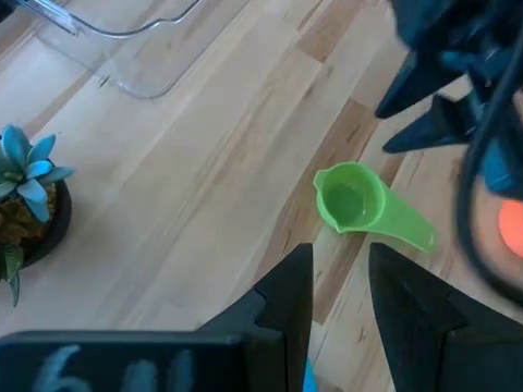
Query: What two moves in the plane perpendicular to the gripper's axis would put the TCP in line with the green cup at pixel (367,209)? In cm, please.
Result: 4.4cm right, 7.5cm down.
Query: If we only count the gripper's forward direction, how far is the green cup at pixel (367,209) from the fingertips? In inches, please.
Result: 9.2in.
